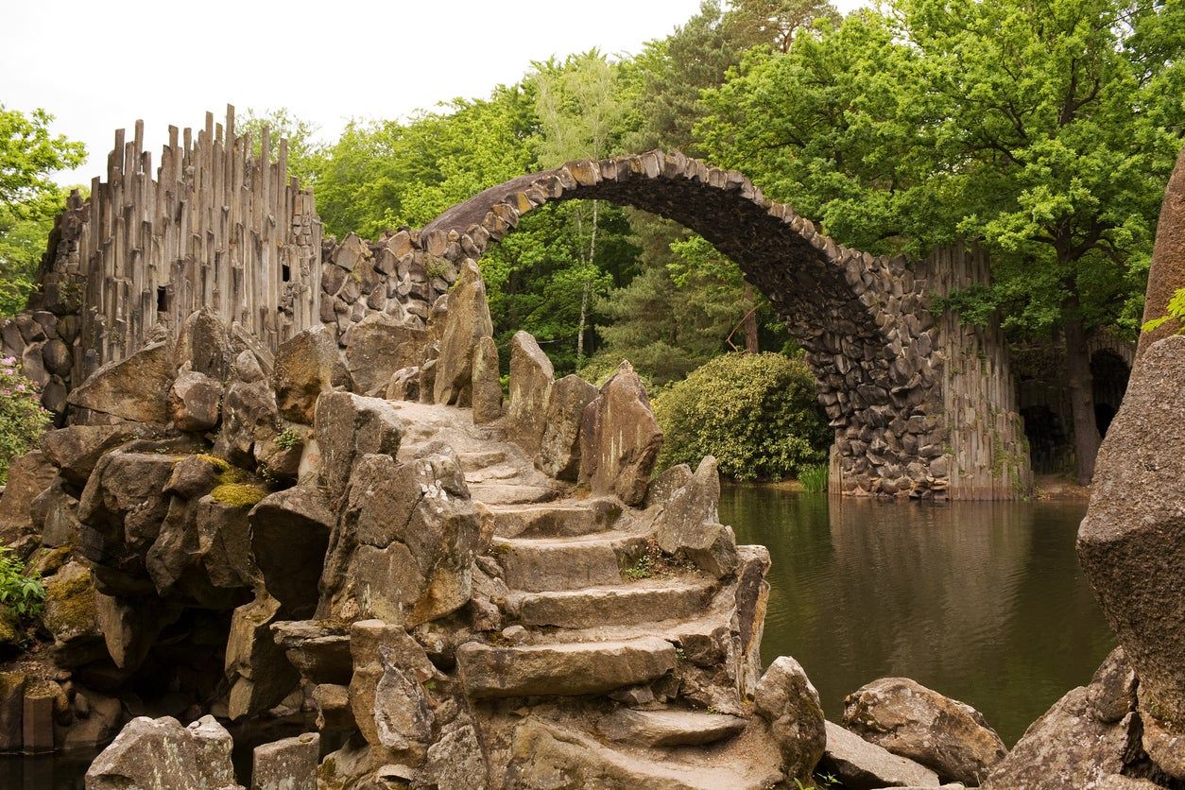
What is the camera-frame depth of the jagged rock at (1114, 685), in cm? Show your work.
Edge pixels: (1115, 647), (1115, 722)
Actual size across the view ≈ 22.2 cm
Apparent size = 722 - 647 = 75 px
Focal length ≈ 1120 px
Depth = focal length * actual size / apparent size = 1120 * 22.2 / 75 = 331.5 cm
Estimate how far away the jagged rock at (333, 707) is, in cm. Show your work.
Edge pixels: (333, 684), (333, 731)
Actual size across the view ≈ 23.9 cm
Apparent size = 731 - 684 = 47 px
Depth = focal length * actual size / apparent size = 1120 * 23.9 / 47 = 569.5 cm
